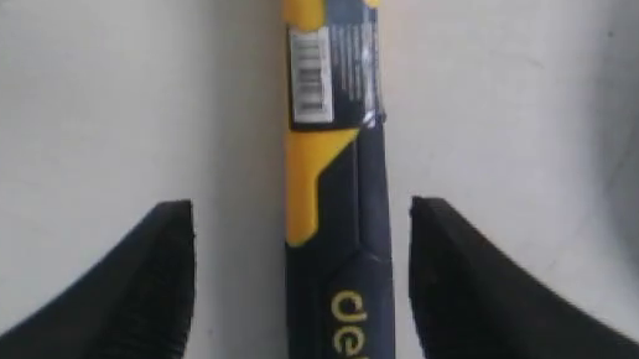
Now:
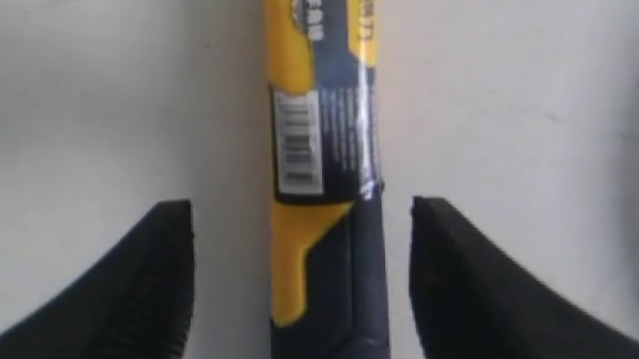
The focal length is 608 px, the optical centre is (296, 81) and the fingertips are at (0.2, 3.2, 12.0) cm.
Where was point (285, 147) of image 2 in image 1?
[299, 79]
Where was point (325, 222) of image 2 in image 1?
[334, 147]
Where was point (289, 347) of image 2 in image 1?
[302, 264]
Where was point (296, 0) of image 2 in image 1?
out of view
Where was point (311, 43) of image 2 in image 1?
out of view
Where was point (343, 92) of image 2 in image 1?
[350, 28]
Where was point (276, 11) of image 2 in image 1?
out of view
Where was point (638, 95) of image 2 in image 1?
[608, 43]
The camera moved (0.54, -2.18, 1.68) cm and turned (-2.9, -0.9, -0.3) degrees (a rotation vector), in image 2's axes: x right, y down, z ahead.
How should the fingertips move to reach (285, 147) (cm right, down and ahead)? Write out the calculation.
Match in image 1: (299, 79)
Lens distortion: small
Corrected for the turn = (299, 79) rotated by (2.9, 0.9, 0.3) degrees = (309, 48)
Shift in y = 48 - 147 = -99 px
Pixels from centre = 48 - 81 = -33 px
Depth = (focal length * move down - pixels from centre * move ahead) / shift = (608 * (-2.18) - (-33) * 1.68) / (-99) = (-1325.44 - (-55.44)) / (-99) = -1270 / (-99) = 12.8 cm
Right of the camera = (x - centre x) * depth / focal length = (285 - 296) * 12.8 / 608 = -0.2 cm
Down from the camera = (y - centre y) * depth / focal length = (147 - 81) * 12.8 / 608 = 1.4 cm
From the fingertips = (right, down, depth) - fingertips = (-0.2, 1.4, 12.8) - (0.2, 3.2, 12.0) = (-0.4, -1.8, 0.8) cm
Between the fingers? maybe
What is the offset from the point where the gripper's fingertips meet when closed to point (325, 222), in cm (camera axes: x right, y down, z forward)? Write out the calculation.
Match in image 1: (334, 147)
Lens distortion: small
Corrected for the turn = (334, 147) rotated by (2.9, 0.9, 0.3) degrees = (343, 116)
Shift in y = 116 - 222 = -106 px
Pixels from centre = 116 - 81 = 35 px
Depth = (focal length * move down - pixels from centre * move ahead) / shift = (608 * (-2.18) - 35 * 1.68) / (-106) = (-1325.44 - 58.8) / (-106) = -1384.24 / (-106) = 13.1 cm
Right of the camera = (x - centre x) * depth / focal length = (325 - 296) * 13.1 / 608 = 0.6 cm
Down from the camera = (y - centre y) * depth / focal length = (222 - 81) * 13.1 / 608 = 3.0 cm
From the fingertips = (right, down, depth) - fingertips = (0.6, 3.0, 13.1) - (0.2, 3.2, 12.0) = (0.4, -0.2, 1.1) cm
Between the fingers? maybe
